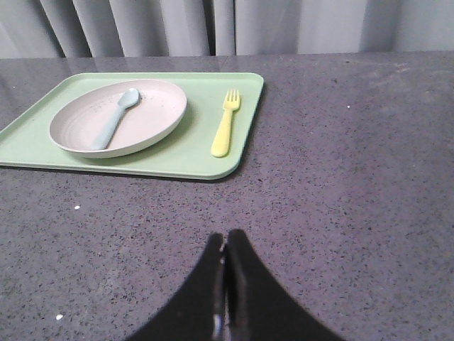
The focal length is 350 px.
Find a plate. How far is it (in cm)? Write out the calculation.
Location: (74, 127)
Edges: (49, 136), (186, 102)
Size in pixels = √((186 − 49)² + (136 − 102)²) = 141 px
True size ≈ 18.9 cm
Distance = focal length × true size / size in pixels = 350 × 18.9 / 141 = 46.9 cm
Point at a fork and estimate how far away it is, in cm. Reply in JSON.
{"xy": [221, 142], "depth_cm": 45.3}
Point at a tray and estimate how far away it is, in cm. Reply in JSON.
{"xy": [181, 155], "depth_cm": 45.0}
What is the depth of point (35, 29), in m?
0.77
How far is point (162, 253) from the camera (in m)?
0.34
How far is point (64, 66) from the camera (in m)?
0.74
